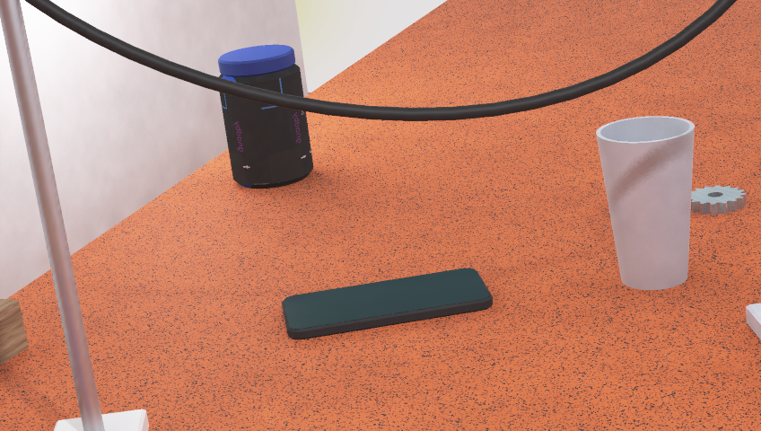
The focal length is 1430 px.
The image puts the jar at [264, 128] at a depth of 133.9 centimetres.
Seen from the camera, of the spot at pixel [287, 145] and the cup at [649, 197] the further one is the spot at pixel [287, 145].
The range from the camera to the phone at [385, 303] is 102.3 centimetres.
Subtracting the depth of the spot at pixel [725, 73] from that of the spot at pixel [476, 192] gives -30.4 centimetres.
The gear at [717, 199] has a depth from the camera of 114.9 centimetres.
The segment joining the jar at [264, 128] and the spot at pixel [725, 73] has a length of 54.9 centimetres.
